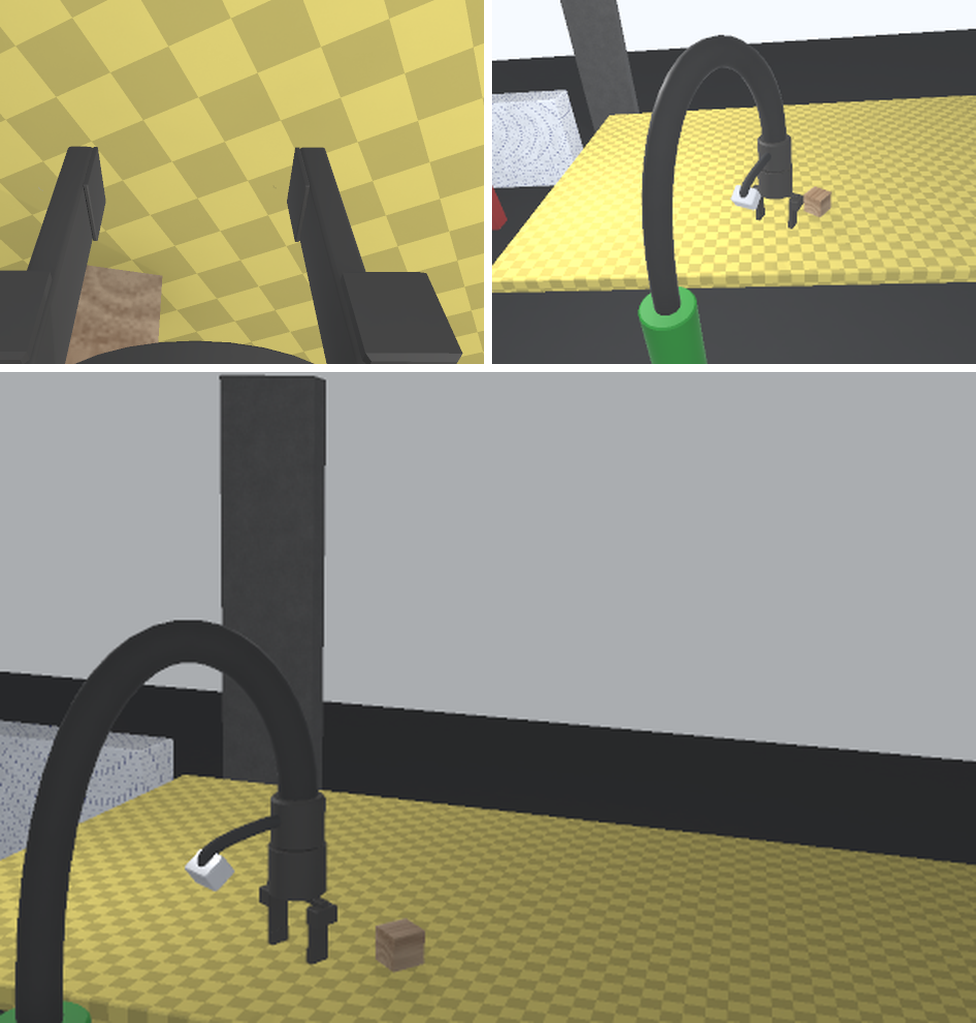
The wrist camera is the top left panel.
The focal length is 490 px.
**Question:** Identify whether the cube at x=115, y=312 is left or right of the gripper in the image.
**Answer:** Left

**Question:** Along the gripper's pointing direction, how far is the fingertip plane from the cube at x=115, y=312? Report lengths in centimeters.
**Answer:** About 1.5 cm

